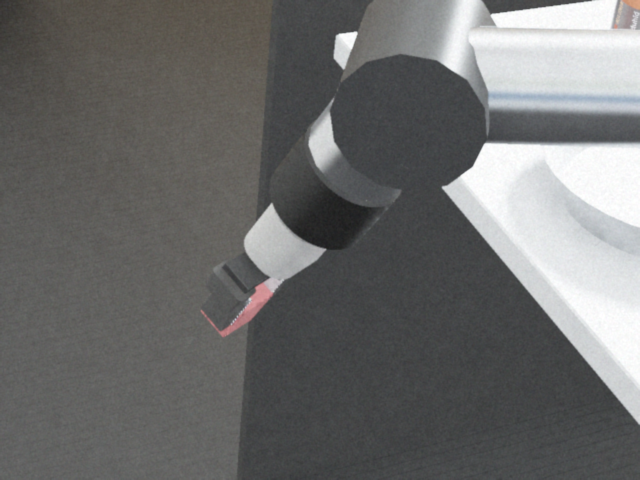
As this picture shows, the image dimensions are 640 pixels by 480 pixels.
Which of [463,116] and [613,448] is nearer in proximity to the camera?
[463,116]

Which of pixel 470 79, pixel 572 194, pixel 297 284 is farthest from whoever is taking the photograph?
pixel 297 284

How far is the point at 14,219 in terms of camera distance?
246.3 cm

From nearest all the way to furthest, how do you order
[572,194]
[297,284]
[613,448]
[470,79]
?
[470,79]
[572,194]
[297,284]
[613,448]

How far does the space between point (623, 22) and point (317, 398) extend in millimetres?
800

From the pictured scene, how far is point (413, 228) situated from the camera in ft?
6.022

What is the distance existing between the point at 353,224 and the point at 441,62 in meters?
0.142

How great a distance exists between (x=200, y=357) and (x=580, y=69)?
153.9cm

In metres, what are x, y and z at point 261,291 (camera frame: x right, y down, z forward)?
(-0.039, 0.035, 0.935)

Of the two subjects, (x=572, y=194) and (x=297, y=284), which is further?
(x=297, y=284)

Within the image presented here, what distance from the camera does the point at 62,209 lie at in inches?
98.40

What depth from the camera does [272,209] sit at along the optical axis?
2.786 feet

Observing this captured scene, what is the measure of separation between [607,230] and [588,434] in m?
1.052

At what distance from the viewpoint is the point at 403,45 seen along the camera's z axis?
2.377ft

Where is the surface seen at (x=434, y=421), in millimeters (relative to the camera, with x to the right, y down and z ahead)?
(173, 274, 2096)

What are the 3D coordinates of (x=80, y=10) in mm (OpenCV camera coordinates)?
(-535, -512, 3101)

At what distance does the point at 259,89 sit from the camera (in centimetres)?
289.6

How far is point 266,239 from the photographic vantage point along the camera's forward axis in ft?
2.811

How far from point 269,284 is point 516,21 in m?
0.667

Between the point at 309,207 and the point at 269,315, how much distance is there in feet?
3.323

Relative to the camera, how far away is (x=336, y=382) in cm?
195.4

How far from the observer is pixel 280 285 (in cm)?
93.9
